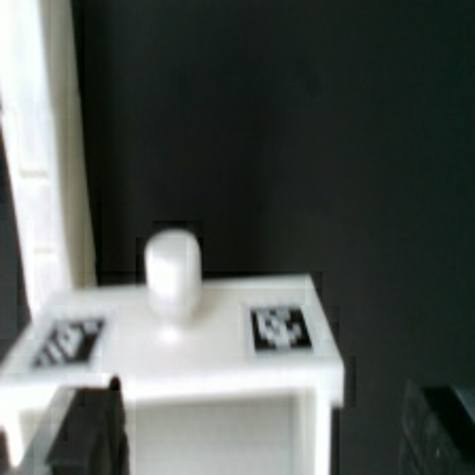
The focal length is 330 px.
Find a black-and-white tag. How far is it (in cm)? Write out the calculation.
Position in the image: (280, 329)
Endpoints: (250, 332), (305, 327)
Apparent span = √((305 − 250)² + (332 − 327)²) = 55 px
Real span ≈ 2.0 cm
Distance from the camera = focal length × real span / apparent span = 330 × 2.0 / 55 = 12.0 cm
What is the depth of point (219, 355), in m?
0.111
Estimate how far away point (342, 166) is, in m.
0.182
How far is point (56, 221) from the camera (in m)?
0.152
